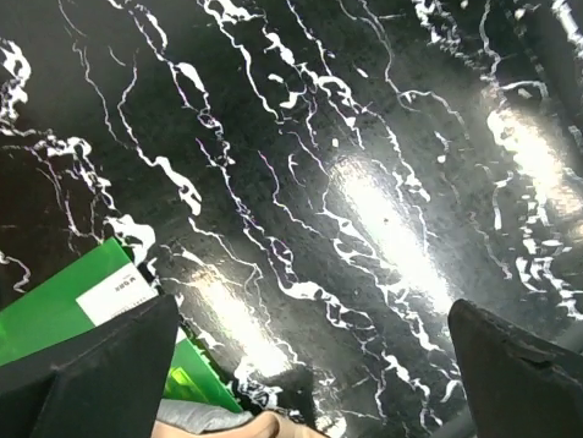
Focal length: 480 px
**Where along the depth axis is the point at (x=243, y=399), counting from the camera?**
39.0 centimetres.

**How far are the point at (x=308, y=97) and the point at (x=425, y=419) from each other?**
29.2 centimetres.

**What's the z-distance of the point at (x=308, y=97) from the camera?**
38.3 centimetres.

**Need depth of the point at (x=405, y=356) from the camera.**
39.9 centimetres.

